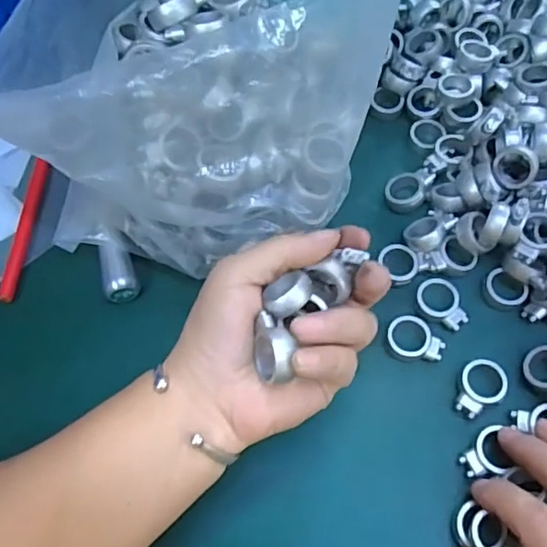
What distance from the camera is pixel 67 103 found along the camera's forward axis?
29.5cm

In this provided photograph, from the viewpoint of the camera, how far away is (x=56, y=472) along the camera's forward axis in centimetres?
23.9

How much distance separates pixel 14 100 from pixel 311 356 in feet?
0.619

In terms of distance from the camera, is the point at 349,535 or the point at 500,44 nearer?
the point at 349,535

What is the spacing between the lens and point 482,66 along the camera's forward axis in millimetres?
387

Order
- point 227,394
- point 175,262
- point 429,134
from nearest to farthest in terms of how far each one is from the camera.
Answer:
1. point 227,394
2. point 175,262
3. point 429,134

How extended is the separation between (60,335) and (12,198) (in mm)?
105

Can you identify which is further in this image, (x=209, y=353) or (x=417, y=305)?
(x=417, y=305)

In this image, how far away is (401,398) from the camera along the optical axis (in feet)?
1.022

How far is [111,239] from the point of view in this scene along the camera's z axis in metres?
0.342

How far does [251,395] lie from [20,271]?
191mm

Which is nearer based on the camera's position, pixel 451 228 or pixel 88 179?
pixel 88 179

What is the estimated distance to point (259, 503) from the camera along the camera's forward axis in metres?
0.293

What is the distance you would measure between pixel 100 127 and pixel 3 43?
2.32 inches

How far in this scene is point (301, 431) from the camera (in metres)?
0.307

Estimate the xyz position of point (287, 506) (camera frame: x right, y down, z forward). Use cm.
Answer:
(0.8, 12.5, 29.2)

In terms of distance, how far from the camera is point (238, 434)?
25.2 cm

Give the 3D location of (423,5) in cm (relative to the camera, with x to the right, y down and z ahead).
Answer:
(11.2, -19.8, 41.1)

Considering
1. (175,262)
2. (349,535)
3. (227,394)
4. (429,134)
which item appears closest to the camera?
(227,394)

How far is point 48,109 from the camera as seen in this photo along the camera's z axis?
288 millimetres

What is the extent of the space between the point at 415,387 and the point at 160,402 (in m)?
0.147

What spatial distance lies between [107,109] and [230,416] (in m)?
0.180

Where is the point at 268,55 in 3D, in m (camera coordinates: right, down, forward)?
(-0.002, -0.116, 0.298)
